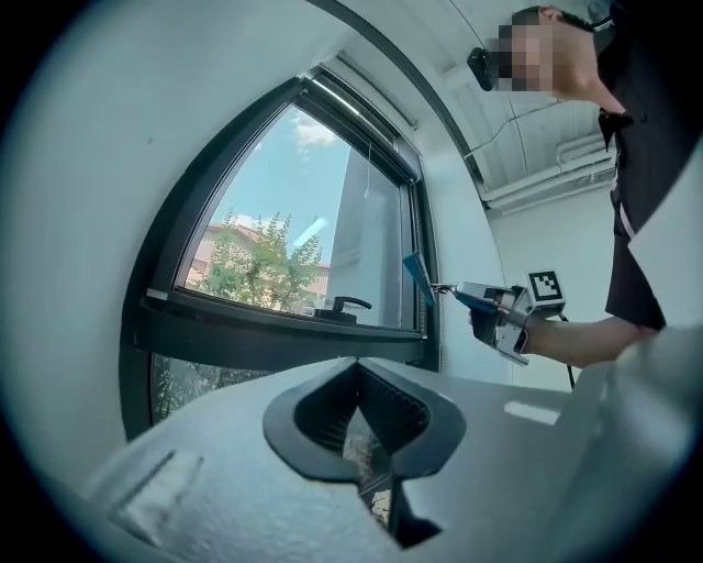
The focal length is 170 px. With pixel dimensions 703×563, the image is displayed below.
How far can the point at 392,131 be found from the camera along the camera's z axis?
101.3cm

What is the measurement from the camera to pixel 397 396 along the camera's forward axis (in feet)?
0.225

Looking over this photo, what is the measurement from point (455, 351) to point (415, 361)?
0.145 meters

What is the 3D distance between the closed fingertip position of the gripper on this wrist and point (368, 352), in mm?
296

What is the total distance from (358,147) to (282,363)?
836mm

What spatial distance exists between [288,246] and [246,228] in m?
0.118

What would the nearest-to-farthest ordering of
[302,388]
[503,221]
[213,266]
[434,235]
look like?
1. [302,388]
2. [213,266]
3. [434,235]
4. [503,221]

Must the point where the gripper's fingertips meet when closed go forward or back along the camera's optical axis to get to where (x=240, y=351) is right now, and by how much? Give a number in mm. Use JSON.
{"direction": "forward", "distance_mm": 102}

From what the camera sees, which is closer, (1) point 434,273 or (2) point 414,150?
(1) point 434,273

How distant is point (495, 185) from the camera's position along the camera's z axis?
1.489m

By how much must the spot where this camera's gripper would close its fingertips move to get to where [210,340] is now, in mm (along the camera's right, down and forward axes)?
(-219, 37, 76)

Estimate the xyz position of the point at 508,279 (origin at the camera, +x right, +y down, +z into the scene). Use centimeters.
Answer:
(174.4, 2.0, 151.1)

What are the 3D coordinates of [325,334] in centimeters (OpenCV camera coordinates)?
(-6.0, 11.1, 31.1)

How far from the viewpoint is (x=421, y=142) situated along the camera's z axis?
35.59 inches

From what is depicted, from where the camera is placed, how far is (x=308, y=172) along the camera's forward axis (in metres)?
0.491

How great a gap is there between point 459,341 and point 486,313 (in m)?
0.324

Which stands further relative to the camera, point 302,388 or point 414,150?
point 414,150

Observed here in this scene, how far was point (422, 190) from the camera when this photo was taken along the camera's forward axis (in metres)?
0.767

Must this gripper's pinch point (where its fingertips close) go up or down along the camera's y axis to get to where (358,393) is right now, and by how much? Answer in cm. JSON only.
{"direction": "down", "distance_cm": 2.3}

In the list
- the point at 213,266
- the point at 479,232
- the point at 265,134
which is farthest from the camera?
the point at 479,232

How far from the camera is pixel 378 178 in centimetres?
76.7

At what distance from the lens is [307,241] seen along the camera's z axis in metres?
0.470

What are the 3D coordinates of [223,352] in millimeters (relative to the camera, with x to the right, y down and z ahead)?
(-197, 111, 195)

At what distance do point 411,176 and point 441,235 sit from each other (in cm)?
36.0

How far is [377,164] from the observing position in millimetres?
715

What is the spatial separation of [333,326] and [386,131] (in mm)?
1433

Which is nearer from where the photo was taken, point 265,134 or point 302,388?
point 302,388
